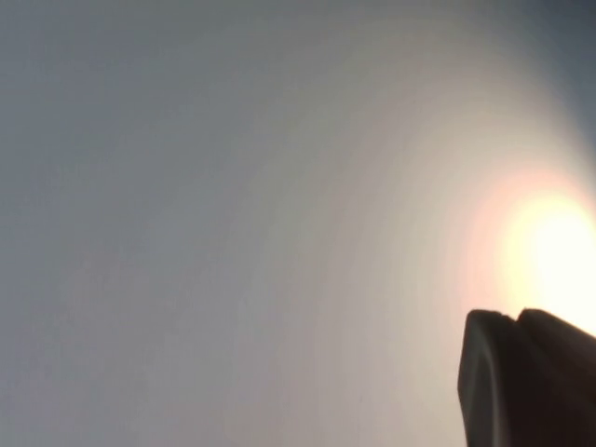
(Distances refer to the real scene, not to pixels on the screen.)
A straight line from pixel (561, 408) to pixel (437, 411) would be 79.7 centimeters long.
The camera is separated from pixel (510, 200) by 97.3 centimeters.
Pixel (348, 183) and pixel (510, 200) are 34.7 centimeters apart.
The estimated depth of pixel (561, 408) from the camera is 6.4 centimeters.
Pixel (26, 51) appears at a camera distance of 55.5 centimeters.
